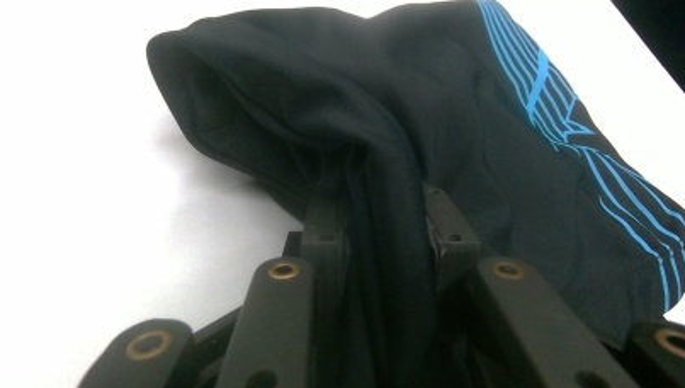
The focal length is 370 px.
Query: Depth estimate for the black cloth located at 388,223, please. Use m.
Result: Approximately 0.084 m
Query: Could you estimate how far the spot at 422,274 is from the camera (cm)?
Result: Approximately 7.9 cm
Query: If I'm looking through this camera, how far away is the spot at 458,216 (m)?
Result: Approximately 0.085 m
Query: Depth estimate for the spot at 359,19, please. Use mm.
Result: Approximately 122 mm
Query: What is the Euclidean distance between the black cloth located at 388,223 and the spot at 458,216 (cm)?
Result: Approximately 1.6 cm
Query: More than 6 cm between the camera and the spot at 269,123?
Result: Yes
